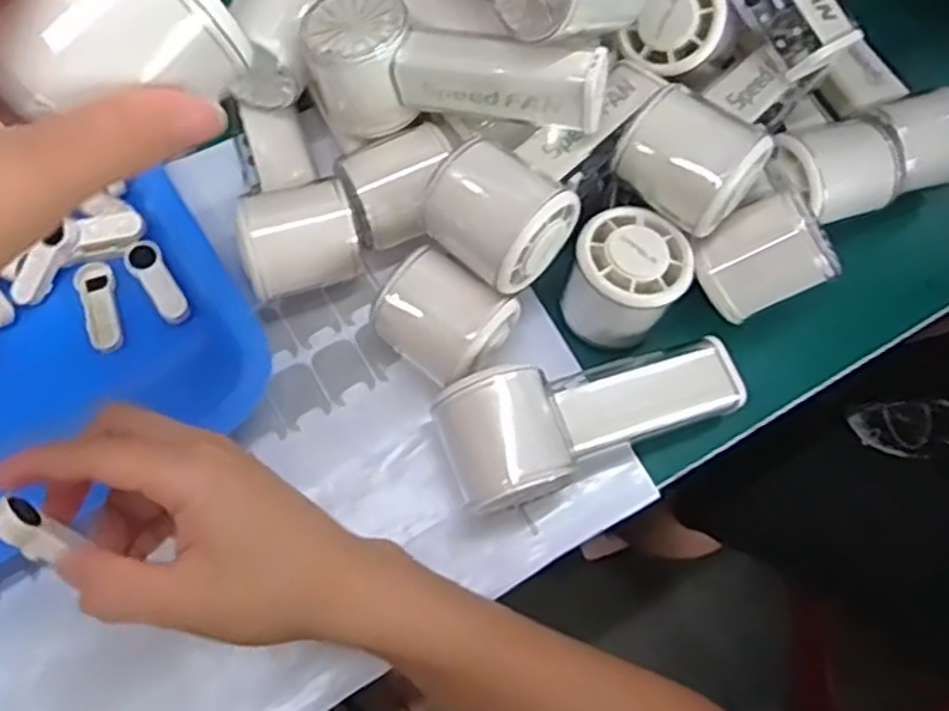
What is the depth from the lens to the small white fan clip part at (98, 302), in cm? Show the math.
Opposite edges: (89, 263), (113, 350)
Actual size parallel to the image plane ~ 4.8 cm
Size in the image = sqrt((113 - 89)**2 + (350 - 263)**2) = 90 px
Focal length ~ 790 px
Distance from the camera = focal length * actual size / size in the image = 790 * 4.8 / 90 = 42.1 cm
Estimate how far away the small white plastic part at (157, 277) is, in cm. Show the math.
Opposite edges: (135, 244), (180, 324)
Actual size parallel to the image plane ~ 4.9 cm
Size in the image = sqrt((180 - 135)**2 + (324 - 244)**2) = 92 px
Distance from the camera = focal length * actual size / size in the image = 790 * 4.9 / 92 = 42.1 cm
